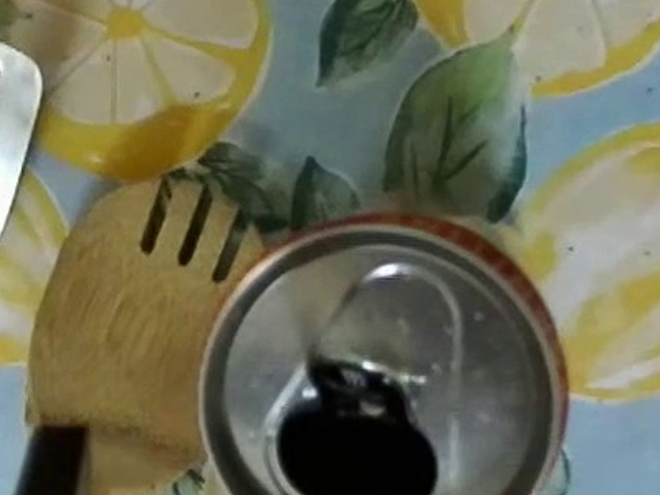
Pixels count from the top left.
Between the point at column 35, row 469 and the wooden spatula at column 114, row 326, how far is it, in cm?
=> Straight line: 20.6 centimetres.
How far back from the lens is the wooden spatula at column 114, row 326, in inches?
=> About 13.3 inches from the camera.
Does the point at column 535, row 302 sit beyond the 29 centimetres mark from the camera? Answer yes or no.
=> No.
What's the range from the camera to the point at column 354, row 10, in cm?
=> Depth: 33.1 centimetres.
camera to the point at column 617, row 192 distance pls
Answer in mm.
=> About 327 millimetres.
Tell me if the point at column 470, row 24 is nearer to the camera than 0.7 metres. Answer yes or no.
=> Yes.
